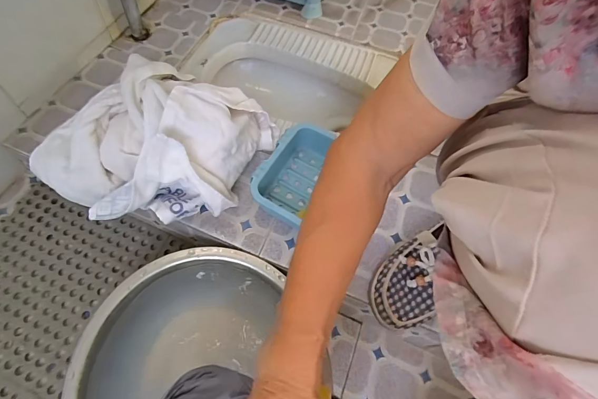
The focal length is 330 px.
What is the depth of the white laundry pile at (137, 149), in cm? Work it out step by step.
Opposite edges: (205, 82), (100, 219)
Real size ≈ 28.0 cm
Size in the image = sqrt((205 - 100)^2 + (219 - 82)^2) = 173 px
Depth = focal length * real size / size in the image = 330 * 28.0 / 173 = 53.4 cm
